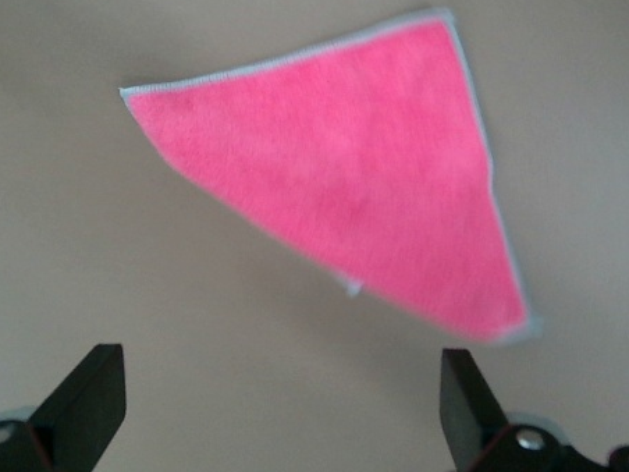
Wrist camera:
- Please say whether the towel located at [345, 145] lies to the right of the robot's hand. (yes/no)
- yes
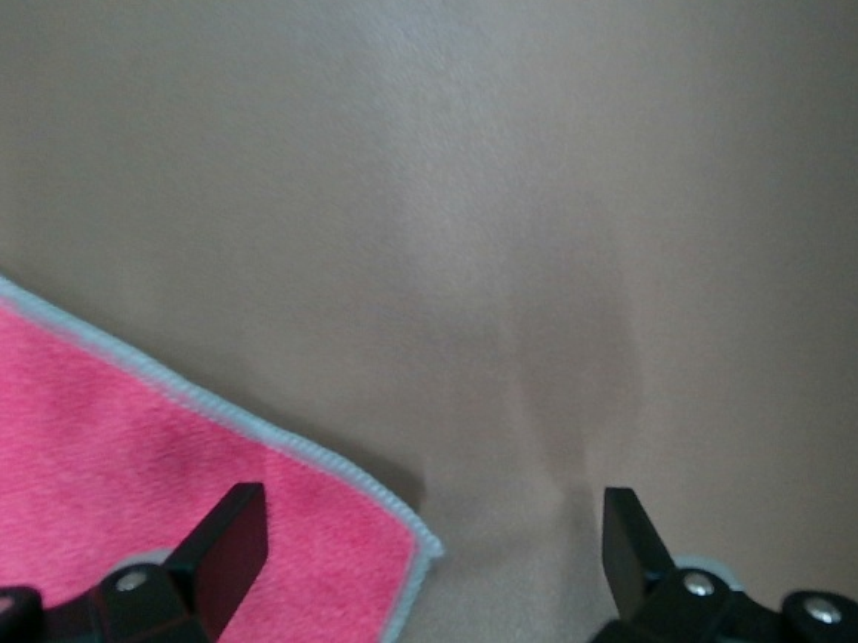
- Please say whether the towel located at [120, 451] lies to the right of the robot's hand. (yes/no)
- no
